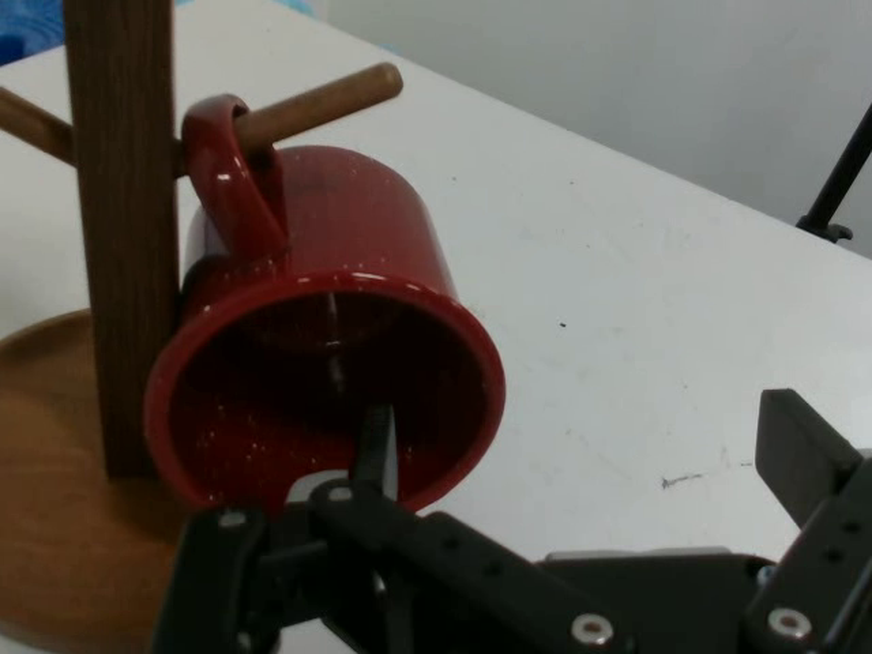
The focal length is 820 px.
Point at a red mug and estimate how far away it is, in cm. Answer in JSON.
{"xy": [322, 314], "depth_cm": 32.0}
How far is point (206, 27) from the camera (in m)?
0.58
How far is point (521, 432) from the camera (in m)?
0.36
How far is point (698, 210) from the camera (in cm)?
53.6
